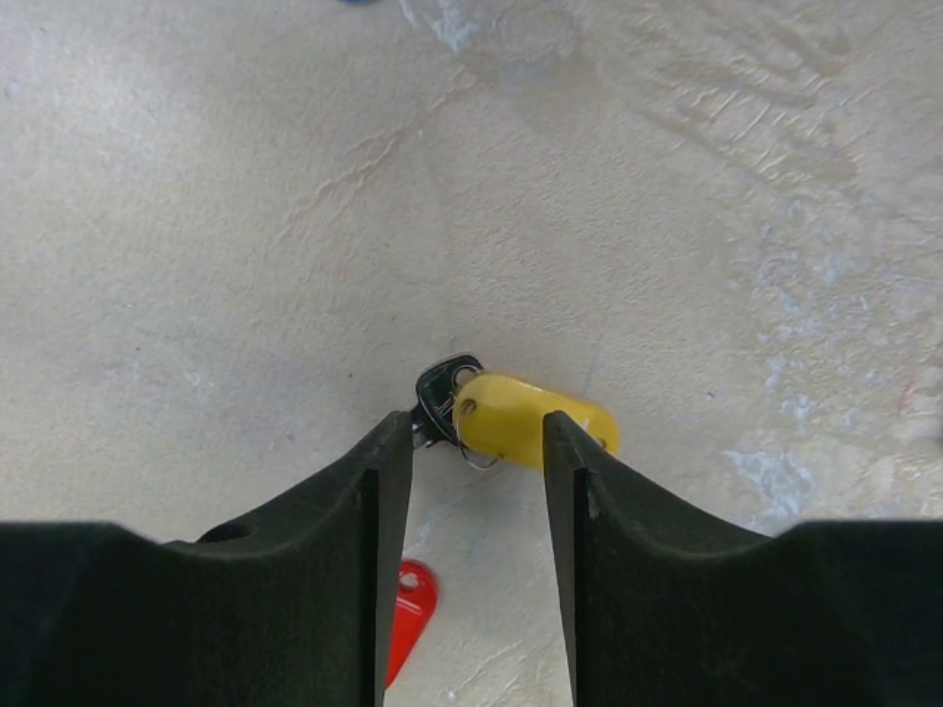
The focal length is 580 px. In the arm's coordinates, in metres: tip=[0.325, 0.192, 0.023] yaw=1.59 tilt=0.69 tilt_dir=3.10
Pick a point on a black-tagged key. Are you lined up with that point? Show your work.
Black-tagged key: at (436, 386)
Going straight down, the gripper lands at: (476, 418)
Offset right in the picture: about -0.011 m
Offset up in the picture: about 0.007 m
Picture right, in the arm's axes = (cos(yaw), sin(yaw)) = (cos(1.59), sin(1.59)) = (-0.019, 1.000)
Picture up, in the arm's axes = (-sin(yaw), cos(yaw)) = (-1.000, -0.019)
Move = offset right * picture right + offset up * picture up = -0.011 * (-0.019, 1.000) + 0.007 * (-1.000, -0.019) = (-0.007, -0.011) m
Target = tip + move = (0.325, 0.192) + (-0.007, -0.011) = (0.318, 0.181) m
Distance to move = sqrt((-0.007)^2 + (-0.011)^2) = 0.013 m
Lined up (within 0.02 m)? 0.013 < 0.02, so yes
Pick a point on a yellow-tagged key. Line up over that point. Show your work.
Yellow-tagged key: at (498, 413)
Going straight down, the gripper lands at: (476, 418)
Offset right in the picture: about 0.006 m
Offset up in the picture: about 0.001 m
Picture right, in the arm's axes = (cos(yaw), sin(yaw)) = (cos(1.59), sin(1.59)) = (-0.019, 1.000)
Picture up, in the arm's axes = (-sin(yaw), cos(yaw)) = (-1.000, -0.019)
Move = offset right * picture right + offset up * picture up = 0.006 * (-0.019, 1.000) + 0.001 * (-1.000, -0.019) = (-0.001, 0.006) m
Target = tip + move = (0.325, 0.192) + (-0.001, 0.006) = (0.324, 0.198) m
Distance to move = sqrt((-0.001)^2 + 0.006^2) = 0.006 m
Lined up before moving (within 0.02 m)? 0.006 < 0.02, so yes
